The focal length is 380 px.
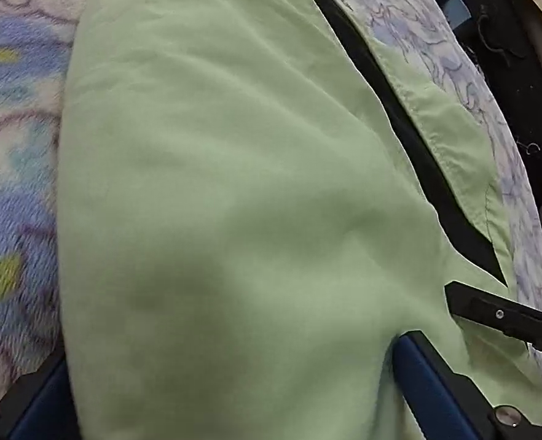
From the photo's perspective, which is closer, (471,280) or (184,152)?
(184,152)

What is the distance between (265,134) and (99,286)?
59 millimetres

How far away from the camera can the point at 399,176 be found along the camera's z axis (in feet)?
0.494

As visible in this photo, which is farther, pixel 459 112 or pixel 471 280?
pixel 459 112

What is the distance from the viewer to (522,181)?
47.6 centimetres

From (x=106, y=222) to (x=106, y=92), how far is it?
1.48 inches

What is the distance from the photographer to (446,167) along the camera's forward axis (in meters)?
0.233

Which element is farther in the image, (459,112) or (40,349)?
(459,112)

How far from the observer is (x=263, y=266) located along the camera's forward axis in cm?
8.6

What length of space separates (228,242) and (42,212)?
0.069m

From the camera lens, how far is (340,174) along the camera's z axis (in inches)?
4.59

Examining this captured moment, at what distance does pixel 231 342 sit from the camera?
7.6 centimetres

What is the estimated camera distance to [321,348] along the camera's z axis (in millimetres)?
88

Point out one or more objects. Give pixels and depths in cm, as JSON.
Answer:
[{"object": "light green garment", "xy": [244, 196], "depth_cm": 8.8}]

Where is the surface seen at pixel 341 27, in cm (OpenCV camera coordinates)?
(3.9, -10.1, 17.9)

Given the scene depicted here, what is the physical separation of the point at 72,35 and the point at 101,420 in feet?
0.499

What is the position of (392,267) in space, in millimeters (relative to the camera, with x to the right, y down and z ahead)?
(44, 17, 130)

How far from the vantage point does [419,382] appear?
9.6cm
